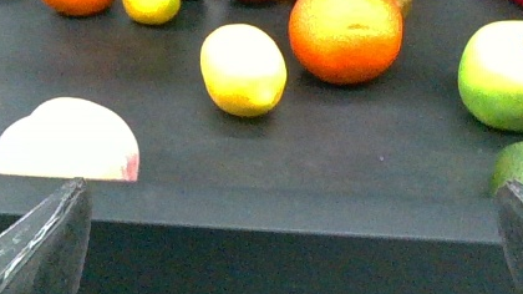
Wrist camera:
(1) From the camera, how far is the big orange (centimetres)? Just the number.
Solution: 40.0
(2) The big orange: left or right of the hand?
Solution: right
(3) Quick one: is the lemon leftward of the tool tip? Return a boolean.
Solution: true
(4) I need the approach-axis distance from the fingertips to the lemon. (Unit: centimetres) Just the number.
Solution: 24.9
